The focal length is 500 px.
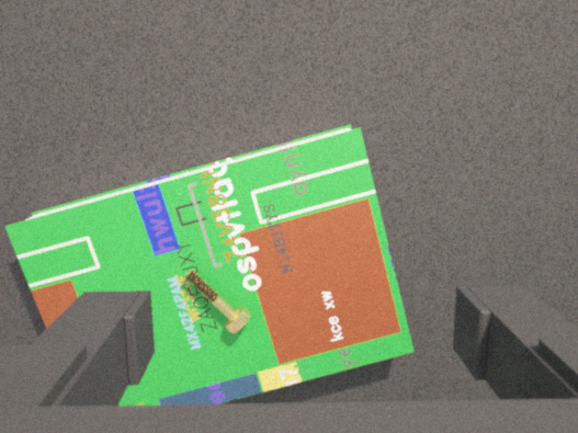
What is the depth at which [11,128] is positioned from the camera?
27.7 cm

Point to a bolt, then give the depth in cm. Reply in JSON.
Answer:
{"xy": [221, 304], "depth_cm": 26.3}

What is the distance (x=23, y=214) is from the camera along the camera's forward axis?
0.947 feet

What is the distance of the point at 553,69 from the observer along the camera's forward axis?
282 mm

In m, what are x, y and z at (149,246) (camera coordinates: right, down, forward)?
(-0.073, 0.016, 0.264)

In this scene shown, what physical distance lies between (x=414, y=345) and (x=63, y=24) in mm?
276

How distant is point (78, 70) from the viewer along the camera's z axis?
27.2cm

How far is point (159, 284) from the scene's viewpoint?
0.270 meters

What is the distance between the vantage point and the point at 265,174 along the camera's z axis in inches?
10.16

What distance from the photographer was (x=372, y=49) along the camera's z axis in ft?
0.903

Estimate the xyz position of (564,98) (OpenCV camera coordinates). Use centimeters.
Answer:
(15.7, -6.8, 28.6)

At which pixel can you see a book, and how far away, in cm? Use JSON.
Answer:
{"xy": [250, 251], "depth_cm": 26.7}

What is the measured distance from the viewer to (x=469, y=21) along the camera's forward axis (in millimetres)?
274
